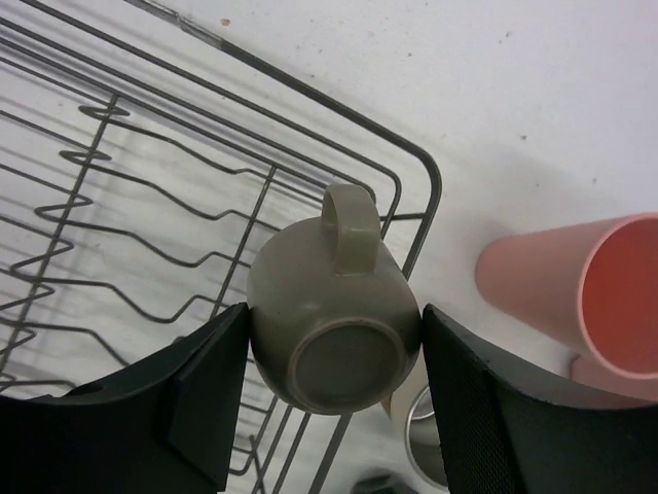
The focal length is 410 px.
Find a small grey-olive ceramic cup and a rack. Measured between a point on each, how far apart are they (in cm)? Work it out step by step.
Small grey-olive ceramic cup: at (336, 316), depth ≈ 11.9 cm
Rack: at (106, 220), depth ≈ 26.8 cm
Difference in the image plane ≈ 15.9 cm
Depth difference = 26.8 − 11.9 = 14.9 cm
Total distance = √(difference in the image plane² + depth difference²) = √(15.9² + 14.9²) = 21.8 cm
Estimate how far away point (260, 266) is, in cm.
14.3
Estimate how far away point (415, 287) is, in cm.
31.2
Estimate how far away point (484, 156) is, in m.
0.313
